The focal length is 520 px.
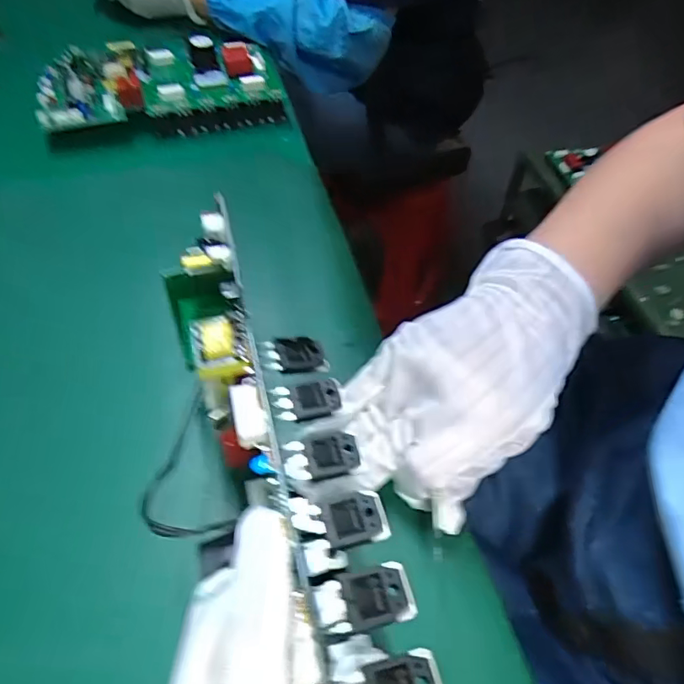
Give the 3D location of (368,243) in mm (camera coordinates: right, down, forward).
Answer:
(55, -204, 1078)

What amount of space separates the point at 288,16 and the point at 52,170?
1.076 feet

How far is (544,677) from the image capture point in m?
0.312

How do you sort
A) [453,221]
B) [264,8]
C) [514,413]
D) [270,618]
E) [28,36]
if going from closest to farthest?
[270,618], [514,413], [264,8], [28,36], [453,221]

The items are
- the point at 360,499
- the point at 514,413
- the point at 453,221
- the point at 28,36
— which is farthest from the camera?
the point at 453,221

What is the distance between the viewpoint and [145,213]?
0.452 meters

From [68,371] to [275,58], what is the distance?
485 millimetres

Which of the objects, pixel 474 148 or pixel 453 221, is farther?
pixel 453 221

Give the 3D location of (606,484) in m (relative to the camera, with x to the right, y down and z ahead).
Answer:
(0.175, 0.095, 0.347)

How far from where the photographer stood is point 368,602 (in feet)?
0.477

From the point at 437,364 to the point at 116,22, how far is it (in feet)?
2.220

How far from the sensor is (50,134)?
474mm

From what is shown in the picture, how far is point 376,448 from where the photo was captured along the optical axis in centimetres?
26.2

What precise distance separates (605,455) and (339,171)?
690 millimetres

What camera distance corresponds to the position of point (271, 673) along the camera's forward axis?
5.46 inches

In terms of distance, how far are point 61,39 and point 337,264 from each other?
0.556 metres

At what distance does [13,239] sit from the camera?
16.42 inches

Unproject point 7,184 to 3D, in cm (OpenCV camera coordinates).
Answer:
(-29.9, -14.0, 46.6)

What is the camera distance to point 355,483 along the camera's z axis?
26.1 centimetres

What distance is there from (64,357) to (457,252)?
0.967 meters

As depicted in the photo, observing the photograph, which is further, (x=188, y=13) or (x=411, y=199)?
(x=411, y=199)

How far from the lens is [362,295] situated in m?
0.412

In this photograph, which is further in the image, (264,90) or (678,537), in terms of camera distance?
(264,90)
